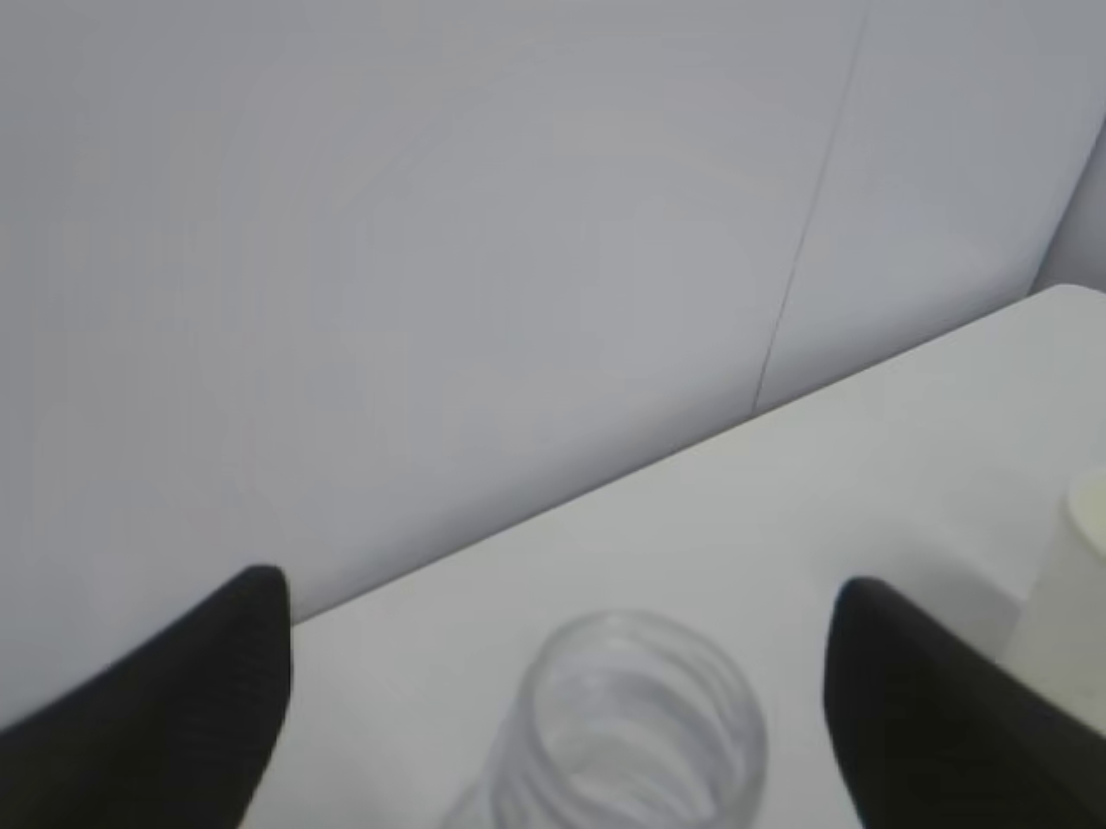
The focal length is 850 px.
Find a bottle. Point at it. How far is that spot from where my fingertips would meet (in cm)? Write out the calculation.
Where the fingertips would meet: at (572, 636), depth ≈ 12.0 cm
Bottle: at (626, 727), depth ≈ 29.6 cm
Ahead = object depth − fingertip depth = 29.6 − 12.0 = 17.6 cm
Right of the fingertips ≈ 2.3 cm
Down from the fingertips ≈ 8.4 cm
Total distance = √(ahead² + right² + down²) = √(17.6² + 2.3² + 8.4²) = 19.6 cm
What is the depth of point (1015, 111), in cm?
56.1
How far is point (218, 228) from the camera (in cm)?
23.9
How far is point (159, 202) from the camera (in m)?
0.225
